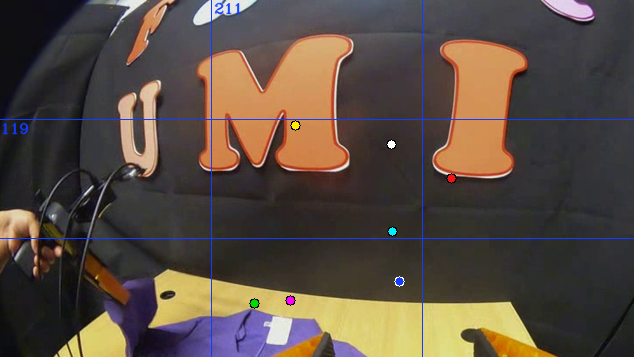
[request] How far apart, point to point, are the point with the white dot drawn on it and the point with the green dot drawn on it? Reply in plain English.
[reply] That's roughly 565 mm.
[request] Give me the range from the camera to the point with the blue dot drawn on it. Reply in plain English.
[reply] It's about 604 mm away.
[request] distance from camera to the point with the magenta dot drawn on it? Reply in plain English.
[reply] Maybe 681 mm.
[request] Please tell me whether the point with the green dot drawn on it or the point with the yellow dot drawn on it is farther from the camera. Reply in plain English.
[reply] Farther: the point with the green dot drawn on it
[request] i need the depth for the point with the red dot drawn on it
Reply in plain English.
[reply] Around 497 mm.
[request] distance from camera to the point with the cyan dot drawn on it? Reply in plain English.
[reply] 566 mm or so.
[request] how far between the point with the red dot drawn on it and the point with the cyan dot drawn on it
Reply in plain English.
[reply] I'd say 180 mm.
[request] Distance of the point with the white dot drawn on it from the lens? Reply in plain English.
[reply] Looks like 511 mm.
